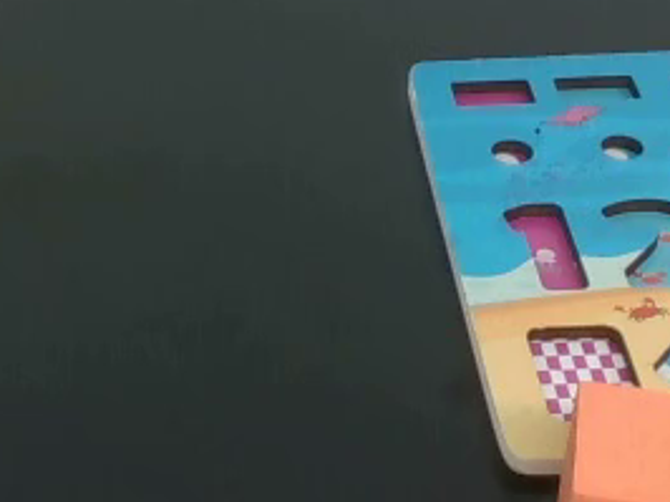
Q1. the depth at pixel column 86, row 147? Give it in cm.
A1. 48 cm

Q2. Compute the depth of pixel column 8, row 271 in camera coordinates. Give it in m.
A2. 0.43 m

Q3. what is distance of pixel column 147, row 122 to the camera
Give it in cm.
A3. 49 cm

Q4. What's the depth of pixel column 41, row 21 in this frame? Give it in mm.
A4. 535 mm

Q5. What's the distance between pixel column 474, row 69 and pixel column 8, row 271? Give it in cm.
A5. 18 cm

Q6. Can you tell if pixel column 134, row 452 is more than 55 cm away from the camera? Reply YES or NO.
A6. NO

